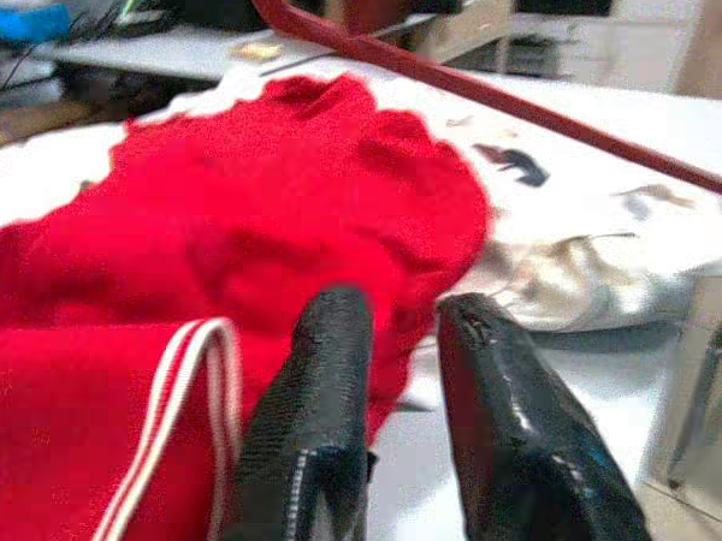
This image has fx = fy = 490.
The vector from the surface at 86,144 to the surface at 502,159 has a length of 40.5 cm.
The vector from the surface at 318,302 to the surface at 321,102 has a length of 41.9 cm.
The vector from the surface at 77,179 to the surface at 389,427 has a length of 36.7 cm.
